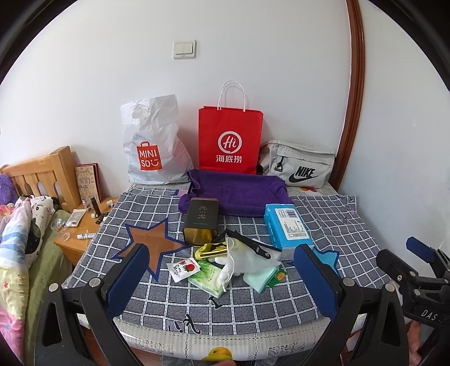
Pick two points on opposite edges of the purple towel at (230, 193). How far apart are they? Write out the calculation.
Real size ≈ 34.1 cm
Edges: (187, 191), (288, 196)
Size in pixels = √((288 - 187)² + (196 - 191)²) = 101 px
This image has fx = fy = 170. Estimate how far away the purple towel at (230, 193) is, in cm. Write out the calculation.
Depth = focal length × real size / size in pixels = 170 × 34.1 / 101 = 57.4 cm
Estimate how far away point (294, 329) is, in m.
0.24
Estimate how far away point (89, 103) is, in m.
0.55
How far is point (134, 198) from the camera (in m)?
0.53
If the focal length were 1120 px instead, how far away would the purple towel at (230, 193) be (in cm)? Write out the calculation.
Depth = focal length × real size / size in pixels = 1120 × 34.1 / 101 = 378.1 cm
